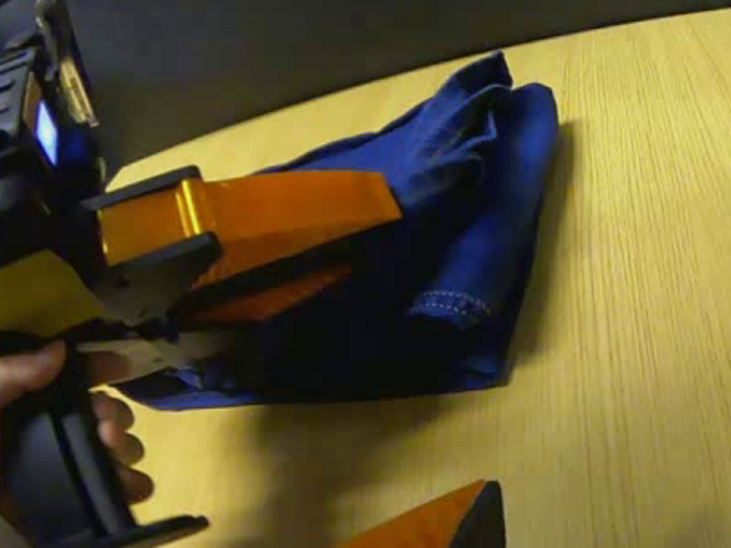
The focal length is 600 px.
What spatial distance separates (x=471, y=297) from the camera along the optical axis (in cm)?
27.4

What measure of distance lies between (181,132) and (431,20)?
1.292 ft

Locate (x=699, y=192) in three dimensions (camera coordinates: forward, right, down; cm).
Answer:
(30.1, 19.7, -5.6)

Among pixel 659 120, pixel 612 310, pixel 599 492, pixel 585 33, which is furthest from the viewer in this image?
pixel 585 33

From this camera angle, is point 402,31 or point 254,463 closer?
point 254,463

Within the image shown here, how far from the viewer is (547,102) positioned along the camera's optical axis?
392 millimetres

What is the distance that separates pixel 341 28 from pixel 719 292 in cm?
50.4

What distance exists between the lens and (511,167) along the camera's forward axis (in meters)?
0.340

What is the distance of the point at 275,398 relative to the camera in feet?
1.190

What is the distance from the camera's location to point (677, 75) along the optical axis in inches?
15.66

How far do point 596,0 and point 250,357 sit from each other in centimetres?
47.8

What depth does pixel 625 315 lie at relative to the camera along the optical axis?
273 mm

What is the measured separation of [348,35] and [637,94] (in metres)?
0.333

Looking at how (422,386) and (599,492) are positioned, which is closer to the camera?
(599,492)

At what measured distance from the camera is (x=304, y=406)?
1.145 feet

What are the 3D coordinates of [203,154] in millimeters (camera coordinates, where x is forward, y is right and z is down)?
(701, -216, -156)

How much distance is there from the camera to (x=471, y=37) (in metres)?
0.559

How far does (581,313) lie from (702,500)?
13.0 centimetres

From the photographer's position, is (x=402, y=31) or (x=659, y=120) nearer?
(x=659, y=120)

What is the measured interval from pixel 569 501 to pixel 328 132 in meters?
0.467

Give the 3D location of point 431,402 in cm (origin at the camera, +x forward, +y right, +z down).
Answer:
(30.2, 3.2, 7.6)

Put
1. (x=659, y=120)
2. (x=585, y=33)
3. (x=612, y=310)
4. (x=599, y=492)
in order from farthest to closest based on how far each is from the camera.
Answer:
(x=585, y=33)
(x=659, y=120)
(x=612, y=310)
(x=599, y=492)

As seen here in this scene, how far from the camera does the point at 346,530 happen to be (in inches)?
10.86
